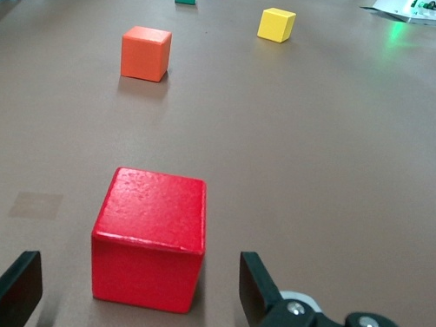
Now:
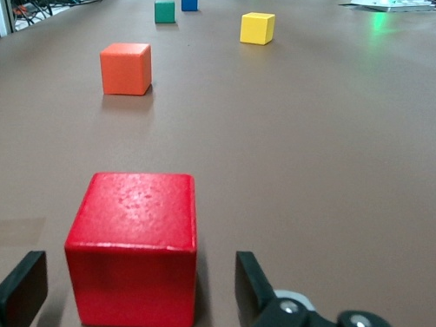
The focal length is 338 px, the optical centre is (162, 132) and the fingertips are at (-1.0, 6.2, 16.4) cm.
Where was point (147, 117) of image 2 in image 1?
[161, 106]
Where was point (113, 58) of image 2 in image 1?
[134, 43]
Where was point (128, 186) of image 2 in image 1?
[147, 185]
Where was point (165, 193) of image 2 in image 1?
[180, 196]
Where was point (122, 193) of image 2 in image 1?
[141, 191]
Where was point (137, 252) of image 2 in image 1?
[154, 248]
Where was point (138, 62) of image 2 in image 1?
[158, 50]
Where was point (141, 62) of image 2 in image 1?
[161, 51]
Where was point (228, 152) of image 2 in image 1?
[235, 153]
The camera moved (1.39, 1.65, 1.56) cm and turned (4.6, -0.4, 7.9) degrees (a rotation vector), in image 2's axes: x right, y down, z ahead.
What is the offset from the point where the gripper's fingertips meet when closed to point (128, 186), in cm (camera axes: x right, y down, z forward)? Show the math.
Same point in image 1: (147, 185)
Lens distortion: small
Without the rotation = (147, 185) rotated by (-4.6, 0.4, -7.9) degrees = (159, 215)
Parallax in x = 159 - 128 = 31 px
Pixels from centre = 159 - 162 = -3 px
Depth = (focal length · move right - pixels from centre · move ahead) / parallax = (338 · 1.39 - (-3) · 1.56) / 31 = (469.82 - (-4.68)) / 31 = 474.5 / 31 = 15.3 cm
Right of the camera = (x - centre x) · depth / focal length = (128 - 162) · 15.3 / 338 = -1.5 cm
Down from the camera = (y - centre y) · depth / focal length = (186 - 132) · 15.3 / 338 = 2.4 cm
Offset = (right, down, depth) - fingertips = (-1.5, 2.4, 15.3) - (-1.0, 6.2, 16.4) = (-0.5, -3.8, -1.1) cm
If I closed now, would that point be between the fingertips? no
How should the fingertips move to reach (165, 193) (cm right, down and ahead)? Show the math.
Same point in image 1: (180, 196)
Lens distortion: small
Without the rotation = (180, 196) rotated by (-4.6, 0.4, -7.9) degrees = (193, 221)
Parallax in x = 193 - 165 = 28 px
Pixels from centre = 193 - 162 = 31 px
Depth = (focal length · move right - pixels from centre · move ahead) / parallax = (338 · 1.39 - 31 · 1.56) / 28 = (469.82 - 48.36) / 28 = 421.46 / 28 = 15.1 cm
Right of the camera = (x - centre x) · depth / focal length = (165 - 162) · 15.1 / 338 = 0.1 cm
Down from the camera = (y - centre y) · depth / focal length = (193 - 132) · 15.1 / 338 = 2.7 cm
Offset = (right, down, depth) - fingertips = (0.1, 2.7, 15.1) - (-1.0, 6.2, 16.4) = (1.1, -3.5, -1.3) cm
If I closed now, would that point be between the fingertips? no
